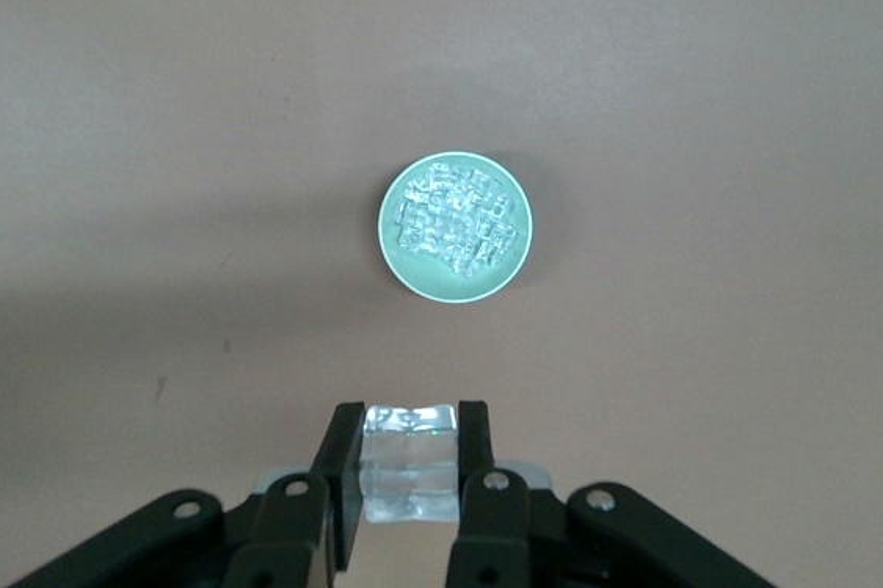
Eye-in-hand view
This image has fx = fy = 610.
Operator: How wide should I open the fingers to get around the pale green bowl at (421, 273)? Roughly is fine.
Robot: 0.14 m, roughly.
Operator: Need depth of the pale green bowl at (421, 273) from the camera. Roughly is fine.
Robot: Approximately 0.56 m.
